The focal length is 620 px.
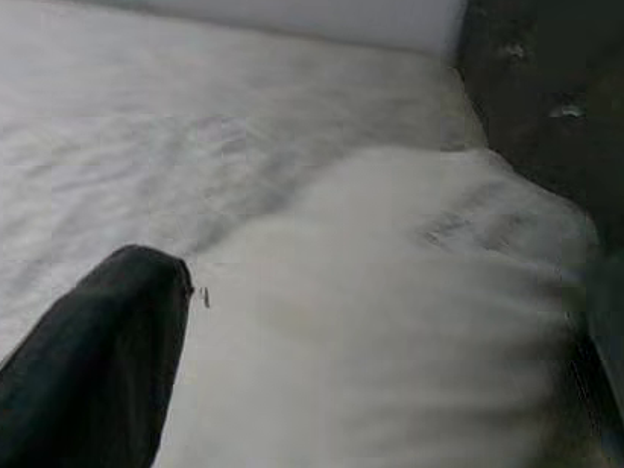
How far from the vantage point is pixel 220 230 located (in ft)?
2.50

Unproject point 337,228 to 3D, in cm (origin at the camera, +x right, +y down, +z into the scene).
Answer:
(2.0, -0.4, 50.0)

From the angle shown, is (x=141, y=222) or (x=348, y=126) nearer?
(x=141, y=222)

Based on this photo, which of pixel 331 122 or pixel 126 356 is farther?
pixel 331 122

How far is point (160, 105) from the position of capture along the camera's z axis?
1021 mm

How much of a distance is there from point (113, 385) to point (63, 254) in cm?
66.7

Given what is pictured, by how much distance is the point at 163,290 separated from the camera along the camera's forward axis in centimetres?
9.0

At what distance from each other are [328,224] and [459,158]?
0.21 metres

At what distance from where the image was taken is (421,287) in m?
0.45

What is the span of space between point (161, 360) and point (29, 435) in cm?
3.3

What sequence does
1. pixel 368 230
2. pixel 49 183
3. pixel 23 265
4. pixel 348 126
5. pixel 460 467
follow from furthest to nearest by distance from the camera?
pixel 348 126
pixel 49 183
pixel 23 265
pixel 368 230
pixel 460 467

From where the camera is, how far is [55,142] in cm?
88.6

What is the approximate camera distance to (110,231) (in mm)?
734

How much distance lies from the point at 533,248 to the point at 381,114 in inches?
24.06

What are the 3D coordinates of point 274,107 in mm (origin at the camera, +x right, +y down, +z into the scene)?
(-65, -216, 1068)

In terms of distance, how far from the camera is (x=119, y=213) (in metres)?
0.77

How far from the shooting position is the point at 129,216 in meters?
0.76

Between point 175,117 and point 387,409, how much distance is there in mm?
733

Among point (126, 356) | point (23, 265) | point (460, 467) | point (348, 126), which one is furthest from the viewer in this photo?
point (348, 126)

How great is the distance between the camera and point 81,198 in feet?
2.57

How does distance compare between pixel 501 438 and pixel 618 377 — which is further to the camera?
pixel 501 438

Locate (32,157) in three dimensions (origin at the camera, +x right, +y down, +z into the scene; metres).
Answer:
(-0.373, -0.102, 0.849)

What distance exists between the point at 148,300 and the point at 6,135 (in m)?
0.91
